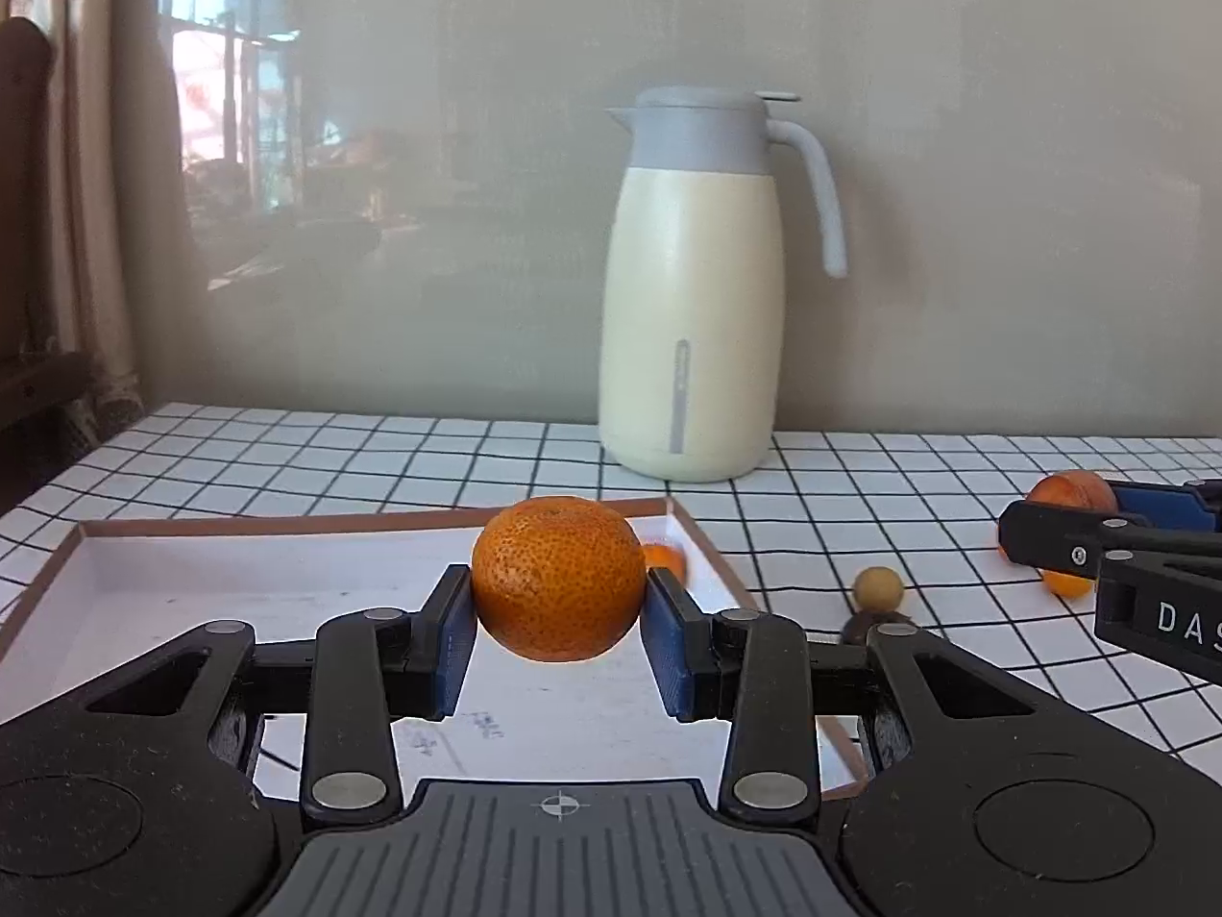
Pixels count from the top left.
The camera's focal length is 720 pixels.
Which of the white tray at x=254, y=582 and the orange at x=558, y=578 is at the greater distance from the camera?
Answer: white tray
will need to grip the orange at x=558, y=578, how wide is it
Use cm. Digits only.
Answer: 3.6
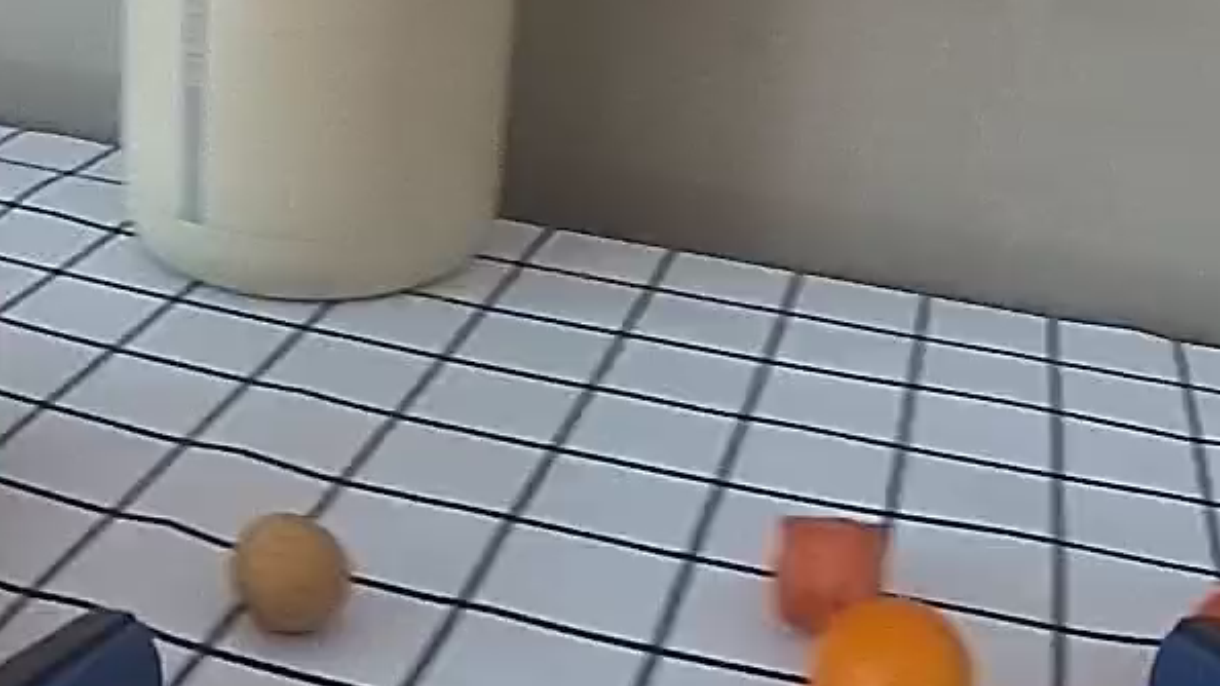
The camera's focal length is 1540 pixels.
will need to grip the tan round fruit at x=292, y=574, how wide is it
Use cm. Digits only.
Answer: 2.9
